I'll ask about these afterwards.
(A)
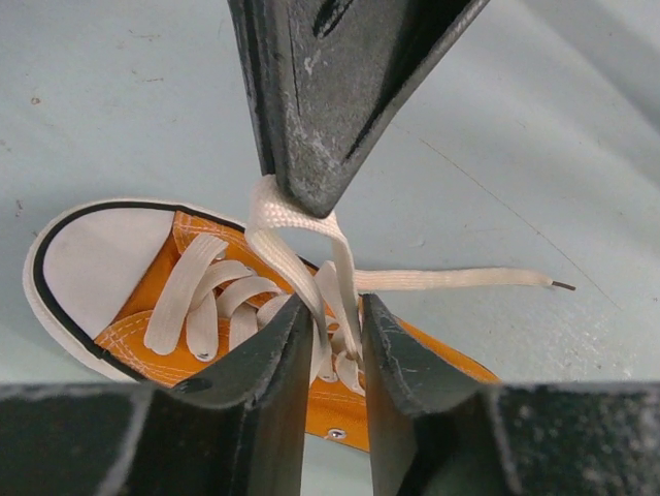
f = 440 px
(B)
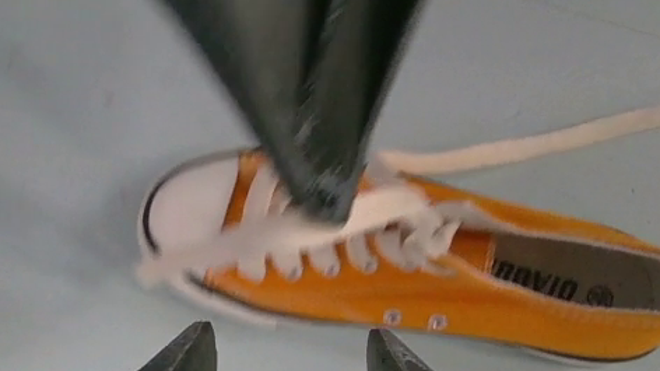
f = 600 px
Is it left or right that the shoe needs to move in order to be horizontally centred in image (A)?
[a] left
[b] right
[b]
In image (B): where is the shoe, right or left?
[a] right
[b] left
[a]
